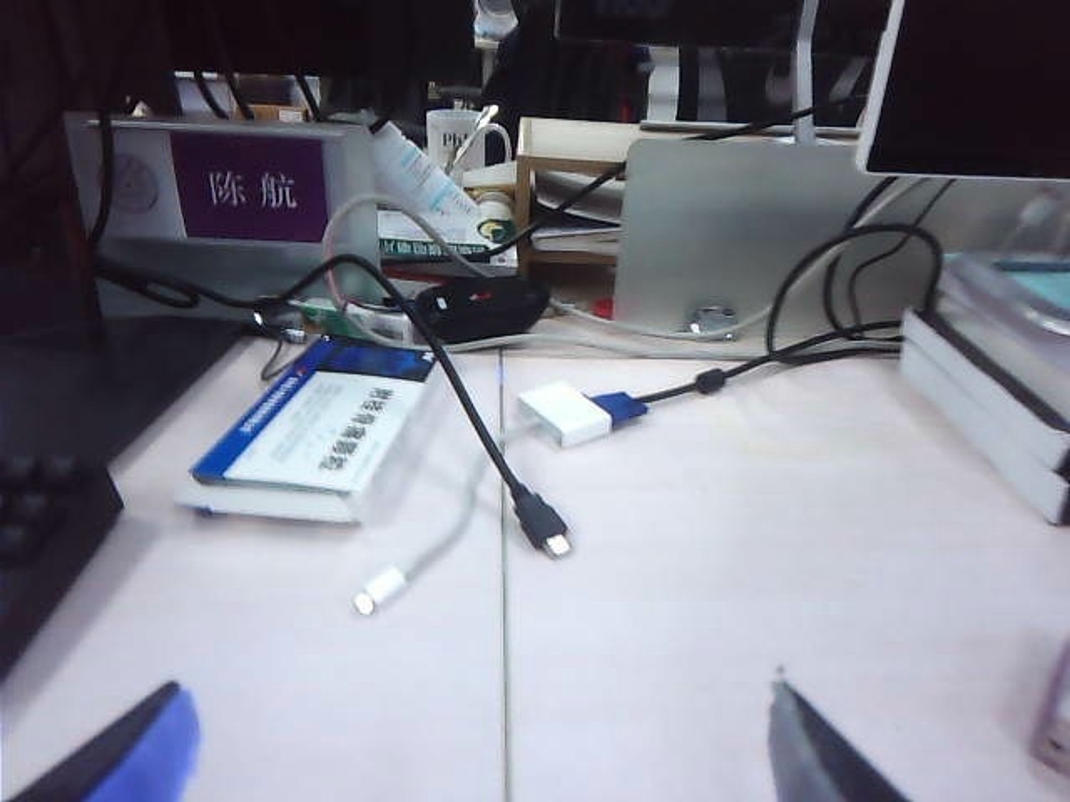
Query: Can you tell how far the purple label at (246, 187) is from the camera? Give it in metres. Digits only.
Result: 0.57
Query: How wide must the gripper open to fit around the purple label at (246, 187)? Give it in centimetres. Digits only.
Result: 11
